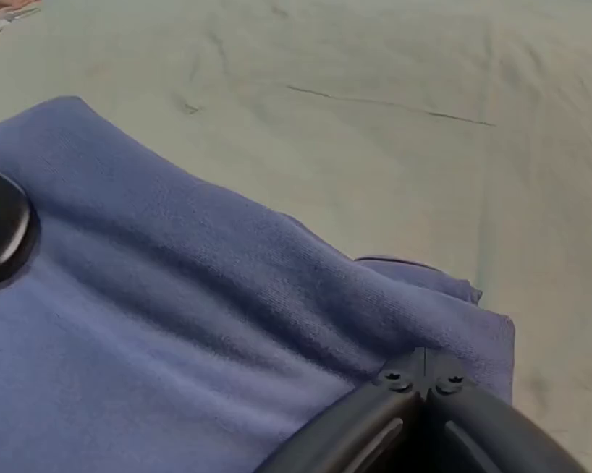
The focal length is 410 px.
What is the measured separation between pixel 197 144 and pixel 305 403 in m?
0.176

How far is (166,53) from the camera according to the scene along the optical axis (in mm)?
375

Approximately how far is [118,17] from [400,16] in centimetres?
39.6

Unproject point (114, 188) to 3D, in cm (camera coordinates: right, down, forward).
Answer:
(-7.7, -1.7, 16.6)

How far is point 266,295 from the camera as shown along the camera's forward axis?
137 millimetres

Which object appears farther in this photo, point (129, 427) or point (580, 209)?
point (580, 209)

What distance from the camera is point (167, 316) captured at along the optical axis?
0.144 m

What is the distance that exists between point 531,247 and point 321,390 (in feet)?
0.383

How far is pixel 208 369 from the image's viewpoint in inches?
5.19

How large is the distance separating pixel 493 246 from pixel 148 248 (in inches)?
5.71

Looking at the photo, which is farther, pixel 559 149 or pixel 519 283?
pixel 559 149

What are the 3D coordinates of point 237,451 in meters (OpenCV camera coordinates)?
(-0.021, 0.063, 0.114)

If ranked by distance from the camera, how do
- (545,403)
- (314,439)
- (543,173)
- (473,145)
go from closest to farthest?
(314,439) < (545,403) < (543,173) < (473,145)

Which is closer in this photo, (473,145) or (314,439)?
(314,439)

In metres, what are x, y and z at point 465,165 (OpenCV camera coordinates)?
(0.094, -0.039, 0.214)

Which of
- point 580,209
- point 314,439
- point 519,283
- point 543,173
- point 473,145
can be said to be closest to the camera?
point 314,439

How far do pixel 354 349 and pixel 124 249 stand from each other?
94 mm

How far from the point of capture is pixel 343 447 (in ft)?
0.239

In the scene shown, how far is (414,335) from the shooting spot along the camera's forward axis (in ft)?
0.386

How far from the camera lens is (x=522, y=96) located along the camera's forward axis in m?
0.272

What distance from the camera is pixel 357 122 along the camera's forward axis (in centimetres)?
25.4

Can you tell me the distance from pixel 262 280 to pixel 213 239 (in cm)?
2.5

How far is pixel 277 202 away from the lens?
206mm
